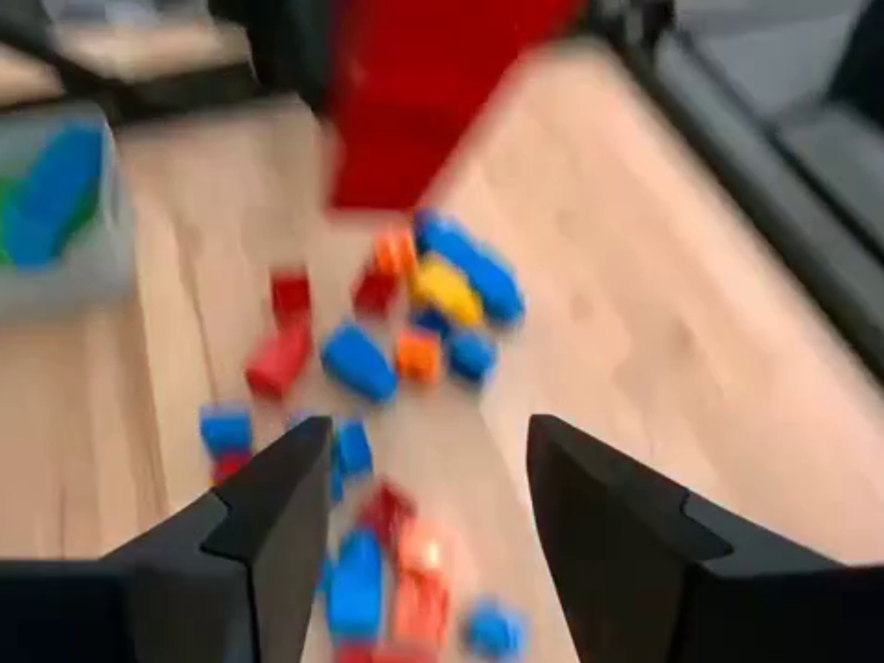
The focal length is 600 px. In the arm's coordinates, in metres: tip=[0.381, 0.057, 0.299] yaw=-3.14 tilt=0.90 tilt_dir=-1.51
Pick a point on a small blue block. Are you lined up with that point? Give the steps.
Small blue block: at (470, 348)
Going straight down, the gripper lands at: (422, 615)
Offset right in the image ≈ 0.041 m
Offset up in the image ≈ 0.177 m
Image right, in the arm's axes = (cos(yaw), sin(yaw)) = (cos(-3.14), sin(-3.14)) = (-1.000, -0.002)
Image up, in the arm's axes = (-sin(yaw), cos(yaw)) = (0.002, -1.000)
Move = offset right × image right + offset up × image up = 0.041 × (-1.000, -0.002) + 0.177 × (0.002, -1.000) = (-0.041, -0.177) m
New position = tip + move = (0.381, 0.057) + (-0.041, -0.177) = (0.340, -0.120) m
Length of the move = √((-0.041)² + (-0.177)²) = 0.182 m
Lined up (within 0.02 m)? 0.182 ≥ 0.02, so no
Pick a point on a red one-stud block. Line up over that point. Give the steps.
Red one-stud block: at (282, 356)
Going straight down, the gripper lands at: (422, 615)
Offset right in the image ≈ -0.096 m
Offset up in the image ≈ 0.170 m
Image right, in the arm's axes = (cos(yaw), sin(yaw)) = (cos(-3.14), sin(-3.14)) = (-1.000, -0.002)
Image up, in the arm's axes = (-sin(yaw), cos(yaw)) = (0.002, -1.000)
Move = offset right × image right + offset up × image up = -0.096 × (-1.000, -0.002) + 0.170 × (0.002, -1.000) = (0.096, -0.170) m
New position = tip + move = (0.381, 0.057) + (0.096, -0.170) = (0.477, -0.113) m
Length of the move = √(0.096² + (-0.170)²) = 0.195 m
Already lined up (within 0.02 m)? 0.195 ≥ 0.02, so no
